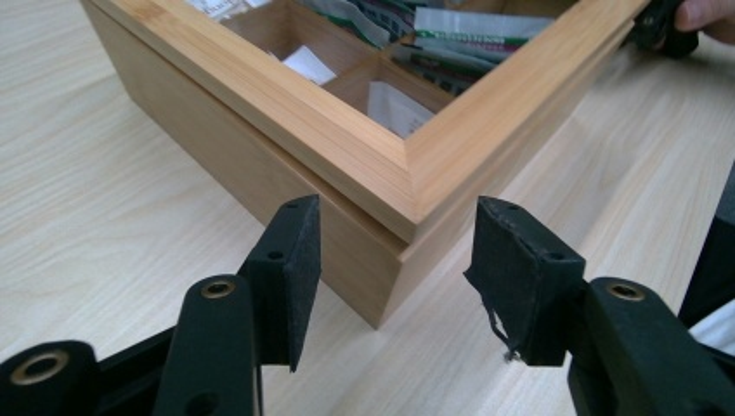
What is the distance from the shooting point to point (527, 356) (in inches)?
3.09

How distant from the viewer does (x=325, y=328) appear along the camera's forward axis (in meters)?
0.18

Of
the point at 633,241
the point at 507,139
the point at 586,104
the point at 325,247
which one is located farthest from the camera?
the point at 586,104

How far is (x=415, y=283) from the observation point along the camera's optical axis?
0.579 feet

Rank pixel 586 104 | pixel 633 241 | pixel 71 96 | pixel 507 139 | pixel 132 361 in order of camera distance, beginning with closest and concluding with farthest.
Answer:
pixel 132 361 → pixel 507 139 → pixel 633 241 → pixel 71 96 → pixel 586 104

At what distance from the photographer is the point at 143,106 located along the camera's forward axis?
245mm

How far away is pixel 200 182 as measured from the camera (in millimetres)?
222

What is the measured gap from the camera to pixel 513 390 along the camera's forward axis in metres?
0.17

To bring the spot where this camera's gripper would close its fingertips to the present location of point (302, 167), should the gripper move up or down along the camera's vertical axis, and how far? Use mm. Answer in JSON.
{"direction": "up", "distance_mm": 23}

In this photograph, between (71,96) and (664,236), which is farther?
(71,96)

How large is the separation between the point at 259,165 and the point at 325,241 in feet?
0.14

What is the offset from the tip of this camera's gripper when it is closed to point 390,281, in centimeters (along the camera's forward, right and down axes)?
(2.3, -0.1, 1.9)

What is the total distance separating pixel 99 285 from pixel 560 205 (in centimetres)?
26.1

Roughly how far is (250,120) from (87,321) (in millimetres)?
125

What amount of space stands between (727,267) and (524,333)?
0.33 metres

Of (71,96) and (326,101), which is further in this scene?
(71,96)

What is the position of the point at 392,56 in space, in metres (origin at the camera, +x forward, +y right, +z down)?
(0.182, 0.012, -0.073)

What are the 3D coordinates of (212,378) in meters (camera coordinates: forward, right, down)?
(0.050, -0.021, 0.023)

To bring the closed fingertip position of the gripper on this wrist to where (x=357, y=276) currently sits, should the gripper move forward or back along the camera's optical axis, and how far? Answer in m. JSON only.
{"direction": "forward", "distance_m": 0.042}

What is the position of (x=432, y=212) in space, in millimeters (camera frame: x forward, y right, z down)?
(110, 19, 1)

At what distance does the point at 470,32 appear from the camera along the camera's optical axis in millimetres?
188

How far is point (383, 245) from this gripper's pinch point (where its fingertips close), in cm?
1.3

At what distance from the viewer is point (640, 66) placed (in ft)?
1.10

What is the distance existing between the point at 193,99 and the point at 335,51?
79mm

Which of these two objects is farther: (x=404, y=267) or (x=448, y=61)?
(x=448, y=61)

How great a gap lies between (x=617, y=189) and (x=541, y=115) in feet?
0.42

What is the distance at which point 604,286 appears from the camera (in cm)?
6.9
